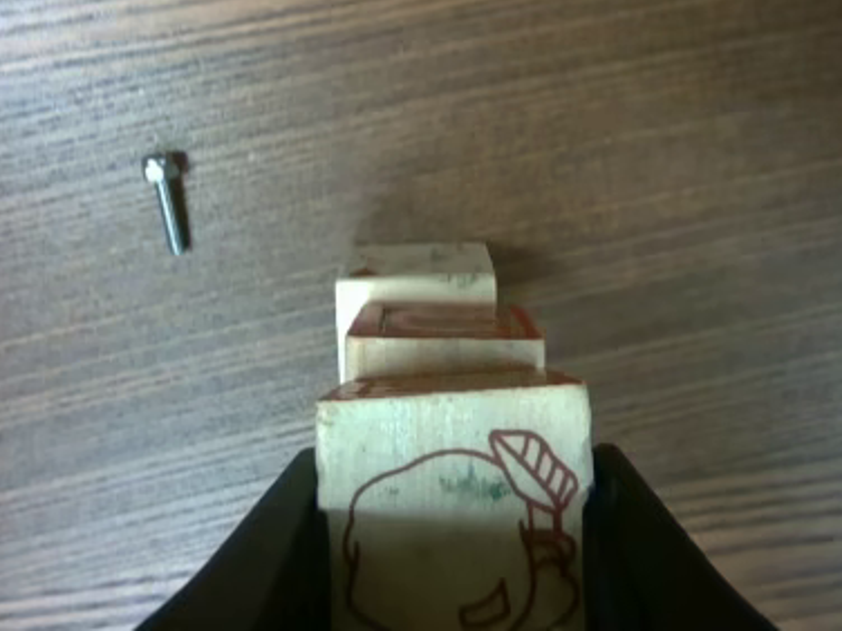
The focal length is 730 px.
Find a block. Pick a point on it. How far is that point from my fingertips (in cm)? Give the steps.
Where the fingertips would meet: pixel (468, 487), depth: about 9.5 cm
Block: pixel (453, 453), depth: about 8.2 cm
Forward = object depth - fingertip depth = 8.2 - 9.5 = -1.3 cm
Right of the fingertips: about -0.2 cm
Down from the fingertips: about -0.9 cm
Total distance = sqrt(forward^2 + right^2 + down^2) = sqrt((-1.3)^2 + (-0.2)^2 + (-0.9)^2) = 1.6 cm
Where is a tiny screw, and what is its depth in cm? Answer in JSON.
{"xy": [157, 164], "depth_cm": 15.4}
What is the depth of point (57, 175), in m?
0.16
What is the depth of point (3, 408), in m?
0.17
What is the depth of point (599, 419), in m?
0.18
